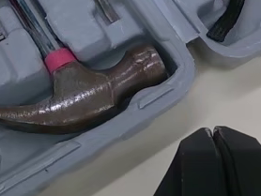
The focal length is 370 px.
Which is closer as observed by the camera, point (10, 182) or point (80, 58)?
point (10, 182)

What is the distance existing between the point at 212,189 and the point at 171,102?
0.083 meters

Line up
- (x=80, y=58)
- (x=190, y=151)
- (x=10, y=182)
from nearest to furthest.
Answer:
(x=190, y=151) → (x=10, y=182) → (x=80, y=58)

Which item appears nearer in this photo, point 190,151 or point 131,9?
point 190,151

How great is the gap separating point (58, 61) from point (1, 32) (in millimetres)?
33

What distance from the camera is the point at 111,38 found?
0.166 m

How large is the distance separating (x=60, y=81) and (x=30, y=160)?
3.5cm

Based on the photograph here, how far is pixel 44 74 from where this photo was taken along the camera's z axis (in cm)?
16.4

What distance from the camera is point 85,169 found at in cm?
15.6

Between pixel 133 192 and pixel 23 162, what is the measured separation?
0.153 feet

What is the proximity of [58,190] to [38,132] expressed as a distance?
0.082ft

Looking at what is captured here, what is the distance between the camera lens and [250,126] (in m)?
0.155

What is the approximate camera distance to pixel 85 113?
152 millimetres

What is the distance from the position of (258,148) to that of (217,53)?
86 mm

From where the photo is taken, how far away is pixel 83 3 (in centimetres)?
17.1

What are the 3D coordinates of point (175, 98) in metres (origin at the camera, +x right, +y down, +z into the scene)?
(0.018, 0.001, 0.147)

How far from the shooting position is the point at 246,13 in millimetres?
170

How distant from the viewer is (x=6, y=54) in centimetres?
16.5

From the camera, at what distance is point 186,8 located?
163 mm

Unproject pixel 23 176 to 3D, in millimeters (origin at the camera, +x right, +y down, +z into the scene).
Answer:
(-39, 30, 144)

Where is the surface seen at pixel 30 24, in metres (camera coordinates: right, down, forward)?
(-0.043, -0.032, 0.172)

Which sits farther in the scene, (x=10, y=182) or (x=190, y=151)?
(x=10, y=182)

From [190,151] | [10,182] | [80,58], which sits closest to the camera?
[190,151]
